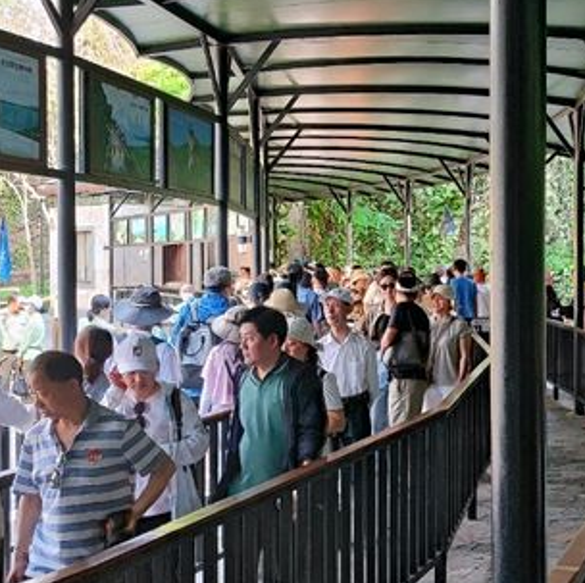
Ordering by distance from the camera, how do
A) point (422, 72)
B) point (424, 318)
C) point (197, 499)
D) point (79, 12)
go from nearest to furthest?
1. point (197, 499)
2. point (79, 12)
3. point (424, 318)
4. point (422, 72)

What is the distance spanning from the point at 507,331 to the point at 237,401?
3263 mm

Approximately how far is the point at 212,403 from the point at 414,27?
453cm

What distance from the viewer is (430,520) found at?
6.02 metres

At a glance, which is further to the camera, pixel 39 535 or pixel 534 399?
pixel 39 535

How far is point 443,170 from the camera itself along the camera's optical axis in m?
21.6

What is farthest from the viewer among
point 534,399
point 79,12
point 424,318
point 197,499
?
point 424,318

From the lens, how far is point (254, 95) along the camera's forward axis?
12273 millimetres

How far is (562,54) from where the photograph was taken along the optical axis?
10.3 m

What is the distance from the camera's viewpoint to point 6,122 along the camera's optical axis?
651 centimetres

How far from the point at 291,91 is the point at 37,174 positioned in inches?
250

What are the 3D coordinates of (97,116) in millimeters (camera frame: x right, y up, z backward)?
(-1373, 1245, -7763)

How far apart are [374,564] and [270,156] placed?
14.6 meters

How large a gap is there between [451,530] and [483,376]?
155 centimetres

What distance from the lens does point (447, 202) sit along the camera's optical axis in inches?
1496

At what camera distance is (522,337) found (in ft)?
7.52

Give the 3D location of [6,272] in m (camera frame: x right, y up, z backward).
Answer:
(-6.20, 0.42, -24.12)

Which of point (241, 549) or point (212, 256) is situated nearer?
point (241, 549)

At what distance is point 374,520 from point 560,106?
909 cm

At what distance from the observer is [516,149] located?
2.25 meters

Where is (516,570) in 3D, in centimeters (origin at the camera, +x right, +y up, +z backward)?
(49, -61, -228)

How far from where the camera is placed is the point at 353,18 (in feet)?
31.1

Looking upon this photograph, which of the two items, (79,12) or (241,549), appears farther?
(79,12)
